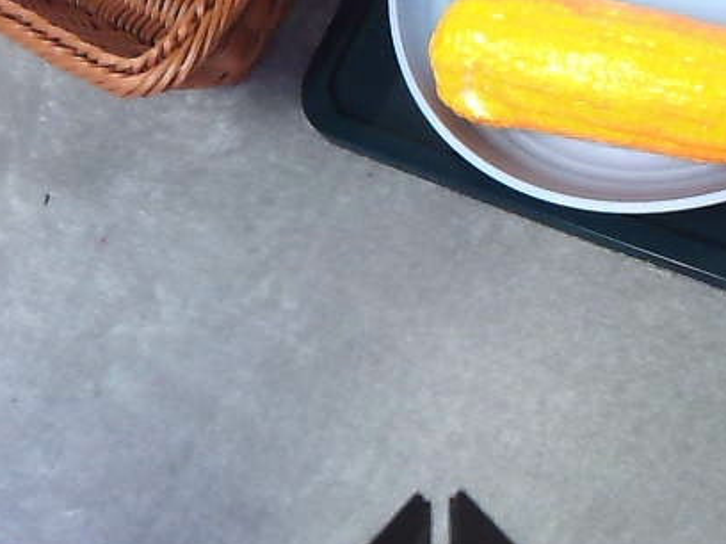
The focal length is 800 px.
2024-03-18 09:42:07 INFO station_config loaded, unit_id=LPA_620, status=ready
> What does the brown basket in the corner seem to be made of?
It seems to be made of woven wicker or a similar material.
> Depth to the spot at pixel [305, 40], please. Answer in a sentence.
The spot at pixel [305, 40] sits 0.361 m from the camera.
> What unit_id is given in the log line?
LPA_620
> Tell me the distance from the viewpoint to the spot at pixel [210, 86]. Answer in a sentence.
The range from the camera to the spot at pixel [210, 86] is 0.357 m.
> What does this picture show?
A grey surface seen from above, with part of a woven basket at the top left, a yellow-orange corn-like object in a pale round dish on a dark tray at the top right, and dark gripper tips at the bottom edge.
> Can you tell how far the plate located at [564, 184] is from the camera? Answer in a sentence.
The scene depth at the plate located at [564, 184] is 0.274 m.
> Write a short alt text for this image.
Yellow corn-like object in a pale dish on a dark tray, near a woven basket.
